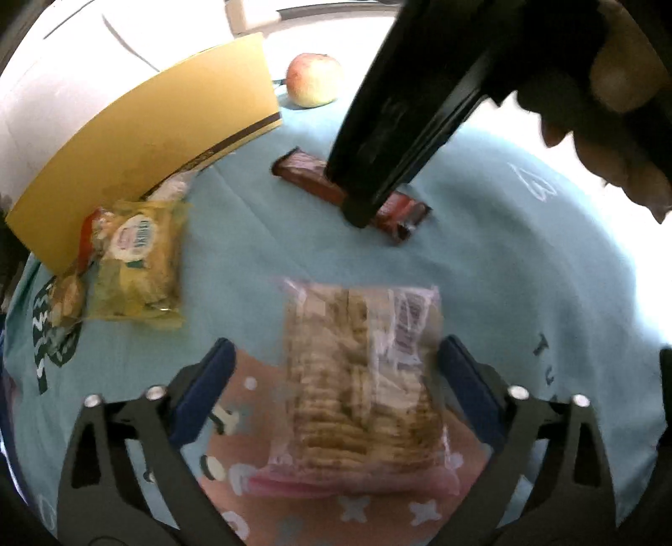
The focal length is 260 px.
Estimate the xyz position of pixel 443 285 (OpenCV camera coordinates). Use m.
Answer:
(0.058, 0.009, 0.129)

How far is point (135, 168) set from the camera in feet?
0.582

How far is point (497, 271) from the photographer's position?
127mm

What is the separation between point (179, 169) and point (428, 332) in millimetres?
261

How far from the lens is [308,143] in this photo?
229 millimetres

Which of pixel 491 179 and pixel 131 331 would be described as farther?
pixel 491 179

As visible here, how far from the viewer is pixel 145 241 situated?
138 millimetres

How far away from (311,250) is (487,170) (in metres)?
0.157

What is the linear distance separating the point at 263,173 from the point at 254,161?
2.9cm

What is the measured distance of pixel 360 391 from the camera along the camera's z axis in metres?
0.092

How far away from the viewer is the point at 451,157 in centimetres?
18.7

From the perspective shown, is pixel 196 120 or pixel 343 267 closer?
pixel 343 267

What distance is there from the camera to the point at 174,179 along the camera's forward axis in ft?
0.661

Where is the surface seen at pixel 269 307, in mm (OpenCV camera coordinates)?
(-35, 21, 137)

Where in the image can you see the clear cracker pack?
(360, 378)

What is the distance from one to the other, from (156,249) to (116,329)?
0.245ft

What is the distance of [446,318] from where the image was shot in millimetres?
119

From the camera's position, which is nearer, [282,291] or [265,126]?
[282,291]
